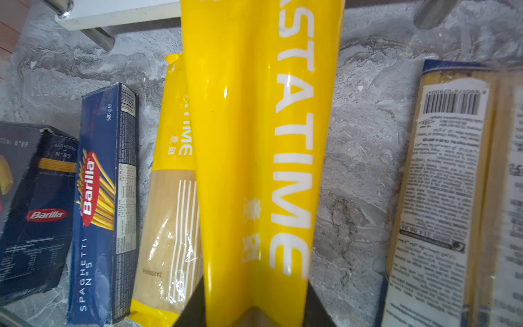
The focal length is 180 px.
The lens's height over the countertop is 19.8 centimetres.
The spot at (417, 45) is 0.0 centimetres above the countertop.
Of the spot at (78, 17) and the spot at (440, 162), the spot at (440, 162) is lower.
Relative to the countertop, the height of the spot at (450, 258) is 2.8 centimetres.
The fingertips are 10.0 centimetres off the countertop.
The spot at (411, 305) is 2.3 centimetres above the countertop.
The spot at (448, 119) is 2.2 centimetres above the countertop.
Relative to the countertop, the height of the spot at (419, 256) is 2.4 centimetres.
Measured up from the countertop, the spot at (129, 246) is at 1.7 centimetres.
